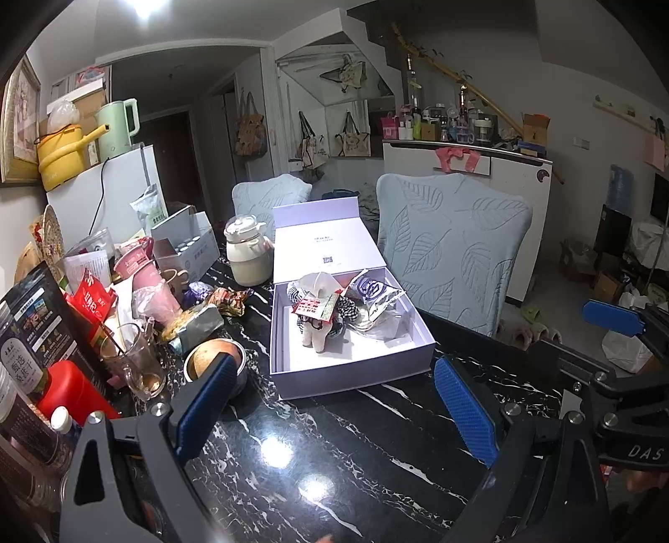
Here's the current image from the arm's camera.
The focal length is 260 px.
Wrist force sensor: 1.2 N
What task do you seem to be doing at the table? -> I seem to be putting small items into an open box or taking them out of it.
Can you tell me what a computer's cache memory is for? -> It keeps frequently used data close to the processor so it can be reached faster.
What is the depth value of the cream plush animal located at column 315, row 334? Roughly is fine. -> 39 cm from the camera.
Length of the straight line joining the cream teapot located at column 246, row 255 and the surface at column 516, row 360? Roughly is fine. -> That's roughly 57 cm.
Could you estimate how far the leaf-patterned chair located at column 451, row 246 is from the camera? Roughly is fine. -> I'd estimate 62 cm.
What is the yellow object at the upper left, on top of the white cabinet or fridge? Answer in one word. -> Kettle
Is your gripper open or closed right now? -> My gripper is open.
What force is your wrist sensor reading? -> 1.2 N
